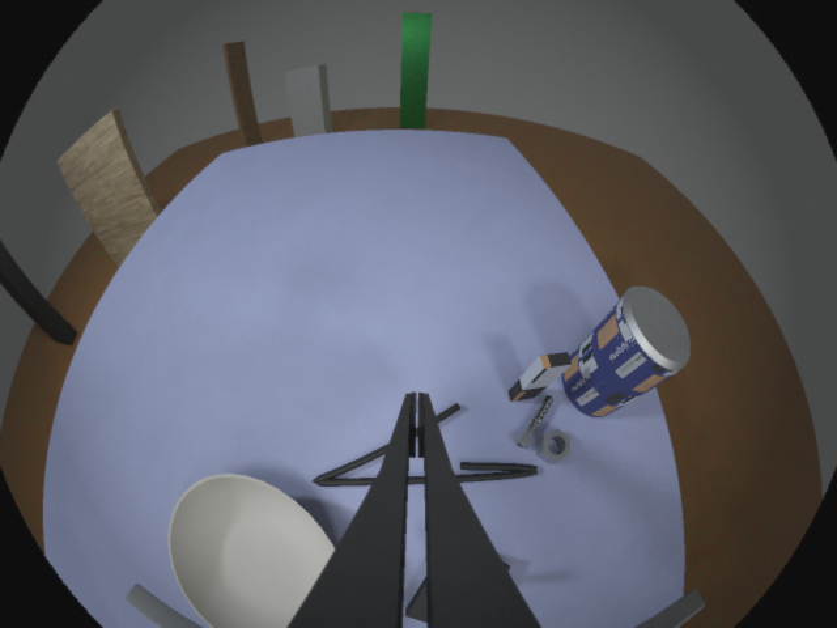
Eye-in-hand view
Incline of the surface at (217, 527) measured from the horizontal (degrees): 27
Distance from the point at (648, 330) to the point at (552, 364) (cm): 7
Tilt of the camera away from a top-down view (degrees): 36
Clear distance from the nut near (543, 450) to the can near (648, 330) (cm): 3
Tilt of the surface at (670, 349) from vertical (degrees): 90
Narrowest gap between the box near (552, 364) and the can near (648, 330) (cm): 3
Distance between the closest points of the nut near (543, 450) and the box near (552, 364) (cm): 3
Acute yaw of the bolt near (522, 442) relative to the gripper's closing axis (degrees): 49
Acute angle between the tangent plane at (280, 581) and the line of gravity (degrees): 90
